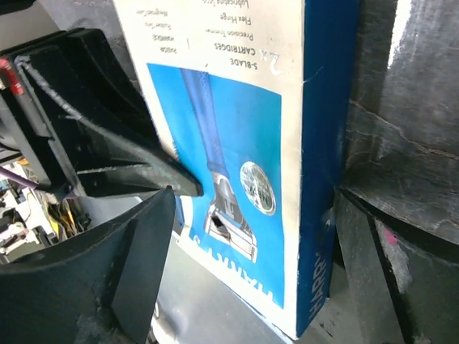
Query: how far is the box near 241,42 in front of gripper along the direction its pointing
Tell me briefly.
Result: 22 mm or so.
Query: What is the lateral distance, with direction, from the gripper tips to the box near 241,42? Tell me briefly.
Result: From here, 4 mm to the left.
